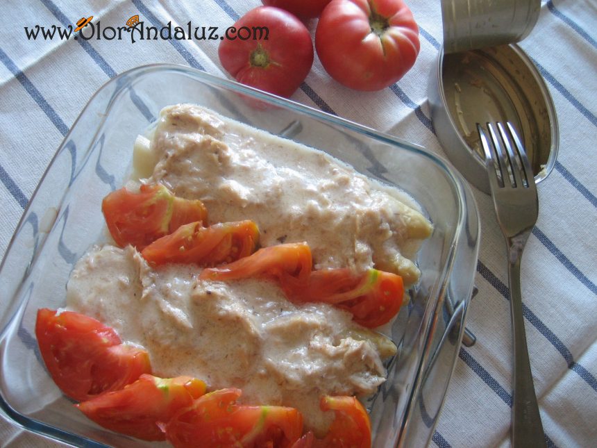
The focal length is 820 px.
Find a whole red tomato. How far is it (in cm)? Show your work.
Pixel: (268, 51)
Opposite edges: (223, 39), (312, 62)
Apparent size = sqrt((312 - 223)^2 + (62 - 39)^2) = 92 px
Physical size: about 5.6 cm
Distance from the camera = focal length * physical size / apparent size = 820 * 5.6 / 92 = 49.9 cm
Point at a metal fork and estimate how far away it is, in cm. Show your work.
Pixel: (516, 234)
Opposite edges: (507, 123), (530, 445)
Apparent size = sqrt((530 - 507)^2 + (445 - 123)^2) = 323 px
Physical size: about 19.2 cm
Distance from the camera = focal length * physical size / apparent size = 820 * 19.2 / 323 = 48.7 cm
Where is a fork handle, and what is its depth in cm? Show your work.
Pixel: (522, 366)
Opposite edges: (511, 241), (529, 445)
Apparent size = sqrt((529 - 511)^2 + (445 - 241)^2) = 205 px
Physical size: about 11.8 cm
Distance from the camera = focal length * physical size / apparent size = 820 * 11.8 / 205 = 47.2 cm
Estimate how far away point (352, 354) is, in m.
0.421
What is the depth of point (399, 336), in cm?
46.2
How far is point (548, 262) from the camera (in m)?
0.506
